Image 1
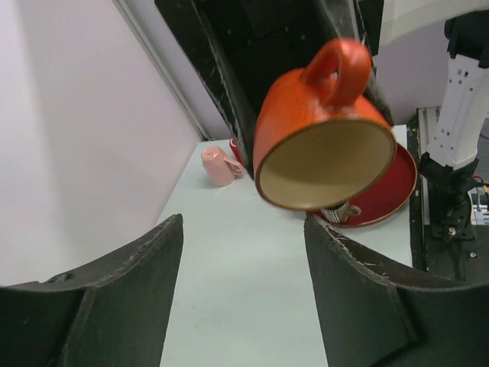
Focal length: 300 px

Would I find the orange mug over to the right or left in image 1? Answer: Right
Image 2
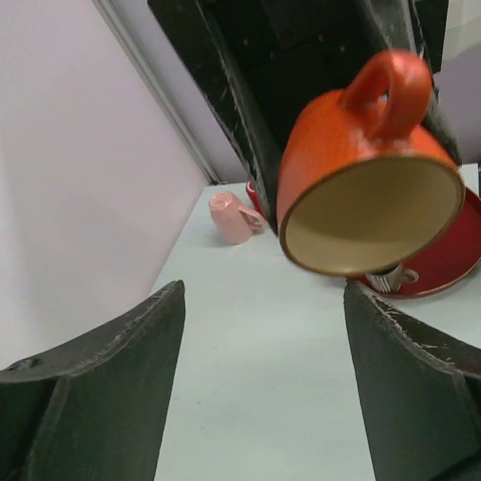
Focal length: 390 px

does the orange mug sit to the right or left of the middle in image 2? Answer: Right
